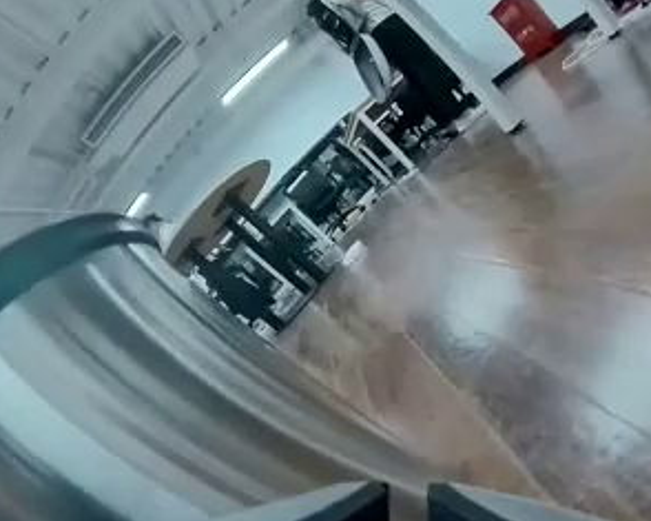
Estimate how far from the lens the point at [395, 233] is. The camera's distance to the point at [395, 233] comes out to 127.0 cm.
What is the true 3D distance from the point at [395, 233] to the point at [548, 125]? From the point at [395, 233] to the point at [548, 125] it is 67.3 cm.
distance camera the point at [322, 362] The point at [322, 362] has a depth from the camera of 80.6 cm.
Which is closer to where the photo was taken from, the point at [226, 160] or the point at [612, 278]? In the comparison between the point at [226, 160] and the point at [612, 278], the closer to the camera is the point at [612, 278].
How far does the point at [548, 125] lie from the point of view of this shot? The camera sees the point at [548, 125] at a depth of 72.1 cm.
Could you tell me how far apart the point at [638, 269] and the point at [612, 278] really are? distance from the point at [638, 269] to the point at [612, 278] is roughly 2.7 cm
